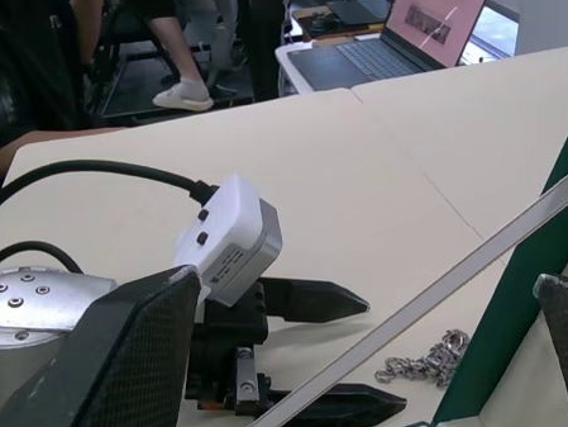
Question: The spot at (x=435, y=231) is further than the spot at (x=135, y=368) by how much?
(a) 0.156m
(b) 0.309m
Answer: (b)

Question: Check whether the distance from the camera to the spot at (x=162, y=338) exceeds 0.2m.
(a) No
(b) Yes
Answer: (a)

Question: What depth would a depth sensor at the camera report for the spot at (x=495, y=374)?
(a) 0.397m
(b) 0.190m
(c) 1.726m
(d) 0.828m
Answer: (b)

